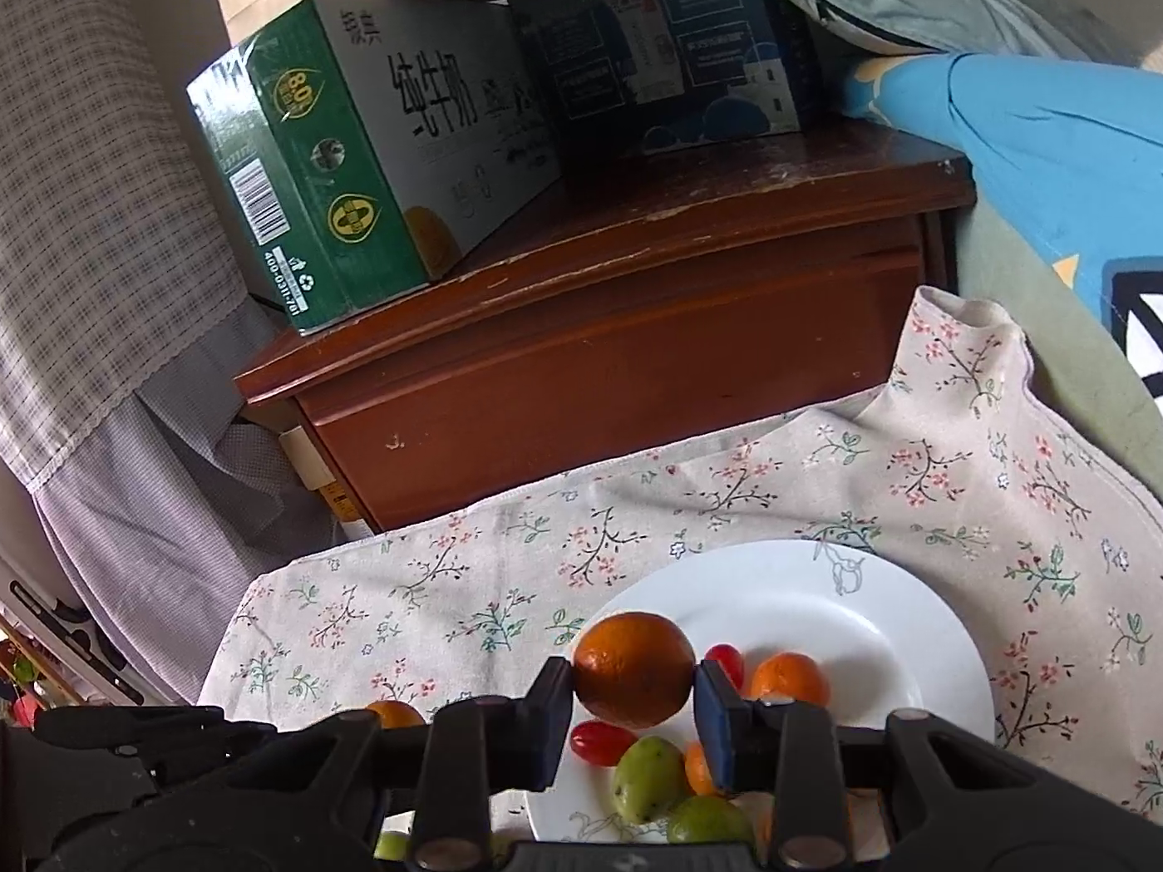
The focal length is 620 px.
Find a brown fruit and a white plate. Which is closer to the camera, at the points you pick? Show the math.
Brown fruit: pixel (635, 664), depth ≈ 14.0 cm
White plate: pixel (889, 645), depth ≈ 25.8 cm
Comparison: 14.0 < 25.8
Answer: brown fruit
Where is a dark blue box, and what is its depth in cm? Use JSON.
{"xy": [639, 60], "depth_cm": 41.9}
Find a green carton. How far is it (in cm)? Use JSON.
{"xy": [376, 131], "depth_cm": 27.0}
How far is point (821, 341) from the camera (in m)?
0.357
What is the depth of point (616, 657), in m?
0.141
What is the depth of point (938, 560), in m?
0.281
